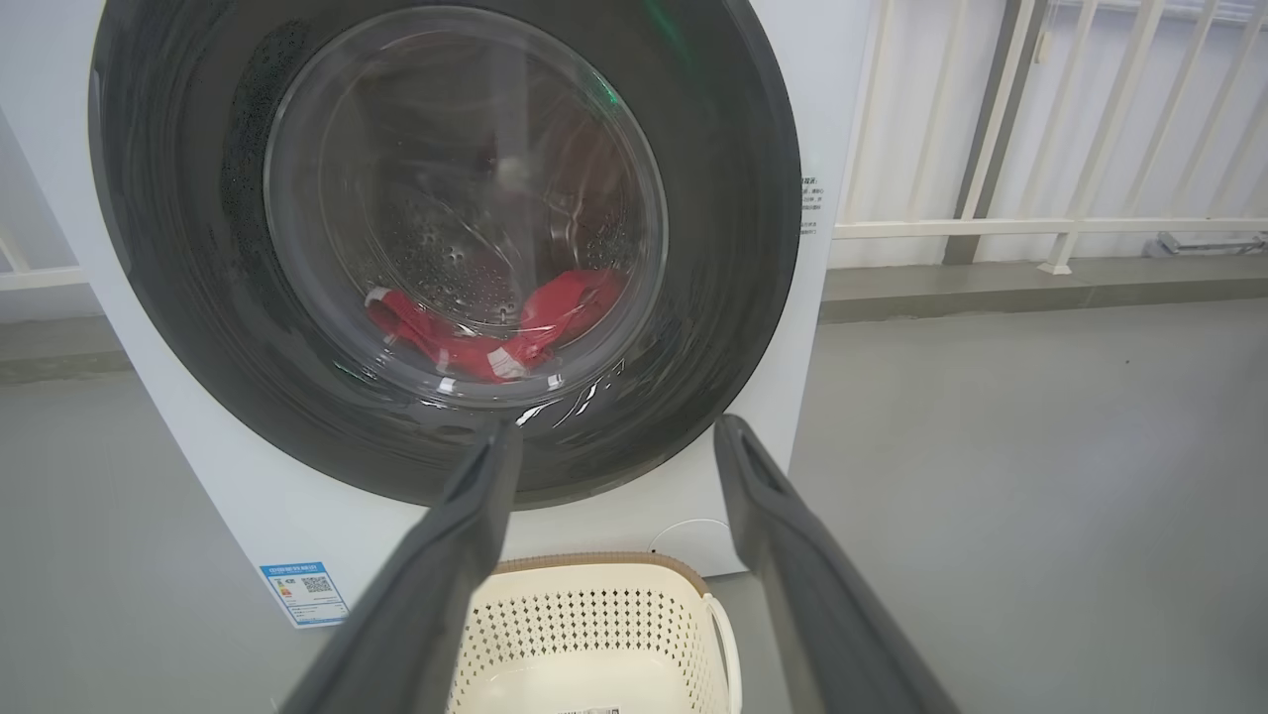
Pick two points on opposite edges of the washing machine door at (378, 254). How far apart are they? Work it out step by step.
True size ≈ 46.5 cm
Edges: (118, 254), (795, 254)
Apparent size = 795 - 118 = 677 px
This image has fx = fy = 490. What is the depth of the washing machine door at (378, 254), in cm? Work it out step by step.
Depth = focal length × true size / apparent size = 490 × 46.5 / 677 = 33.7 cm
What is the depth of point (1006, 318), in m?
1.35
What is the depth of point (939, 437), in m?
0.91
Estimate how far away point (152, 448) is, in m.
0.79
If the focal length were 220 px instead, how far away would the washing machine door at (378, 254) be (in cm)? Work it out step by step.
Depth = focal length × true size / apparent size = 220 × 46.5 / 677 = 15.1 cm
